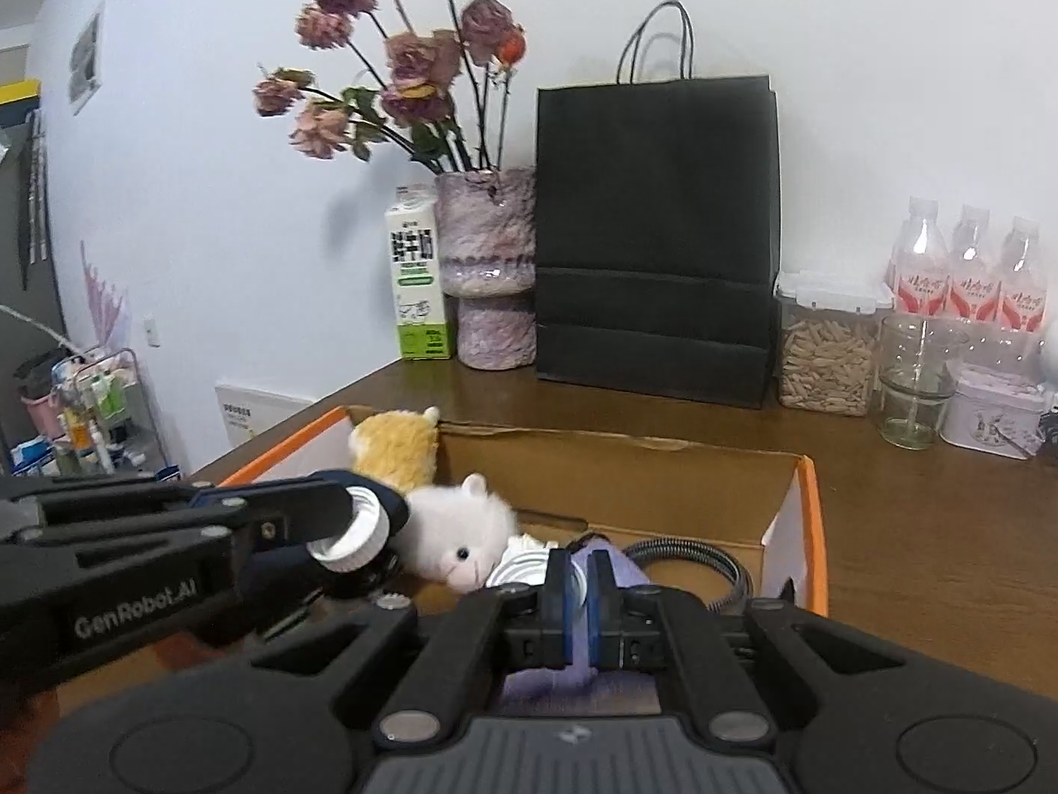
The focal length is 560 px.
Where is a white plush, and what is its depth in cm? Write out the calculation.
Location: (456, 533)
Edge pixels: (422, 577), (484, 478)
Apparent span = √((484 − 422)² + (577 − 478)²) = 117 px
Physical span ≈ 7.0 cm
Depth = focal length × physical span / apparent span = 560 × 7.0 / 117 = 33.5 cm
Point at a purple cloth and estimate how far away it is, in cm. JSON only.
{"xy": [577, 689], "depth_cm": 16.9}
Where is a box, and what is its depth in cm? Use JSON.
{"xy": [423, 333], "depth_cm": 71.7}
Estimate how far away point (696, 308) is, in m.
0.537
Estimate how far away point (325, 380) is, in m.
0.996
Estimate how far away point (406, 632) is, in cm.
8.3
